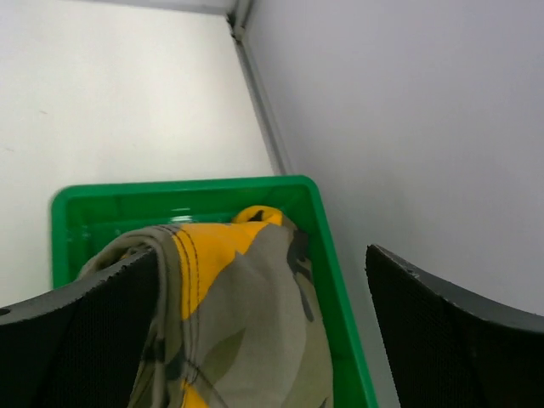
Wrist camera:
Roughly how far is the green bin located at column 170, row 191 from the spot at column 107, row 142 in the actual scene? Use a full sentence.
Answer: The real-world distance between the green bin located at column 170, row 191 and the spot at column 107, row 142 is approximately 11.7 cm.
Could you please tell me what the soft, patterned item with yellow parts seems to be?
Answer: A piece of fabric, possibly a garment
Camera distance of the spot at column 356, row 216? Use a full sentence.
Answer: The photo places the spot at column 356, row 216 at a depth of 37.3 cm.
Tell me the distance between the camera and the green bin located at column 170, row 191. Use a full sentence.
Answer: The camera depth at the green bin located at column 170, row 191 is 30.3 cm.
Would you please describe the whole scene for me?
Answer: A green bin sits on a white surface beside a plain grey wall or panel. A piece of fabric with a camouflage-like pattern and yellow parts lies in the bin and is bunched up over its left side. Two dark gripper fingers reach in from the lower left and lower right, and the left one is up against the fabric.
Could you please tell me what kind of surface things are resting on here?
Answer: A plain white surface
